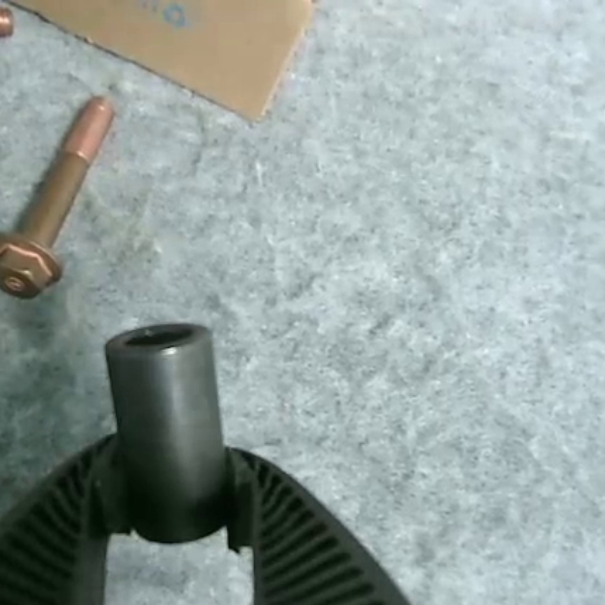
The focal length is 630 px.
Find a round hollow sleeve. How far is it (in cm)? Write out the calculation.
Pixel: (164, 409)
Edges: (156, 324), (183, 541)
Apparent size = √((183 - 156)² + (541 - 324)²) = 219 px
True size ≈ 4.0 cm
Depth = focal length · true size / apparent size = 630 · 4.0 / 219 = 11.5 cm
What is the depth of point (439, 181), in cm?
23.4
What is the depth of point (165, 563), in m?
0.158
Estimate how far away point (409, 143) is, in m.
0.239
